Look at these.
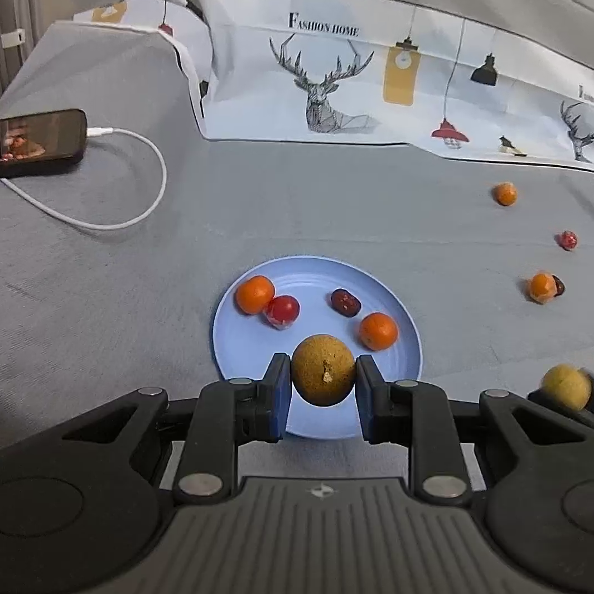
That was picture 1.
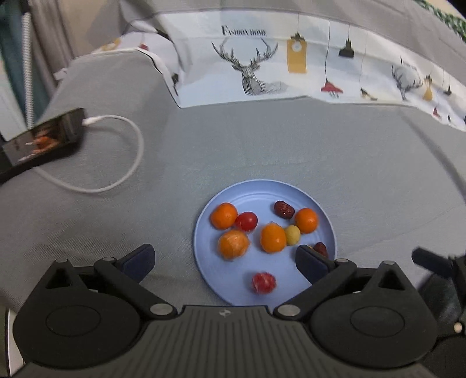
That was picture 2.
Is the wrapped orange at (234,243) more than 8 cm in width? No.
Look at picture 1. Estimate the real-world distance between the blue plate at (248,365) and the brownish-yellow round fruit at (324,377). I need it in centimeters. About 24.6 cm.
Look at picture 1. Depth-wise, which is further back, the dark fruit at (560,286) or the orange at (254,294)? The dark fruit.
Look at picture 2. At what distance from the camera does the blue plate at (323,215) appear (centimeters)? About 29.8 cm.
